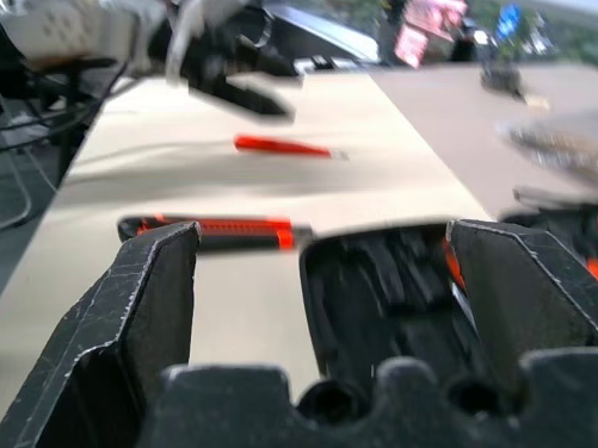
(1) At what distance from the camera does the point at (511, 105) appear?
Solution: Looks like 68.8 cm.
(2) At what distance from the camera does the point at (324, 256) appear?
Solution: Looks like 32.5 cm.
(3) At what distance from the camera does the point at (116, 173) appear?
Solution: Looks like 46.1 cm.
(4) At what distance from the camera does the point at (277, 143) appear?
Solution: Looks like 52.2 cm.
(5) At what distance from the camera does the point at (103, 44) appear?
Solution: Looks like 38.0 cm.
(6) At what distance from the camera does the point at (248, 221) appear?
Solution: Looks like 37.0 cm.
